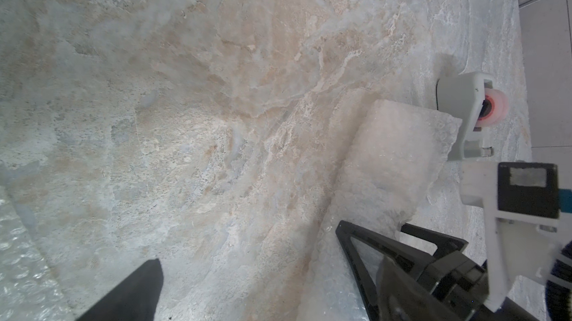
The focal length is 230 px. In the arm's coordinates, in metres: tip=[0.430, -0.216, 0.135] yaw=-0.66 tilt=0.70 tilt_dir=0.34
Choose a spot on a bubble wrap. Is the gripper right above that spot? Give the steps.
Bubble wrap: at (405, 138)
Where the gripper would land: (219, 207)
Error right in the picture ~ 0.178 m
Error up in the picture ~ 0.059 m
Picture right, in the arm's axes = (cos(yaw), sin(yaw)) = (cos(-0.66), sin(-0.66)) = (0.790, -0.613)
Picture up, in the arm's axes = (-sin(yaw), cos(yaw)) = (0.613, 0.790)
Move = error right * picture right + error up * picture up = 0.178 * (0.790, -0.613) + 0.059 * (0.613, 0.790) = (0.177, -0.063) m
Goal = tip + move = (0.430, -0.216) + (0.177, -0.063) = (0.607, -0.279) m
Length of the move = sqrt(0.177**2 + (-0.063)**2) = 0.188 m
Lined up (within 0.02 m)? 0.188 >= 0.02, so no
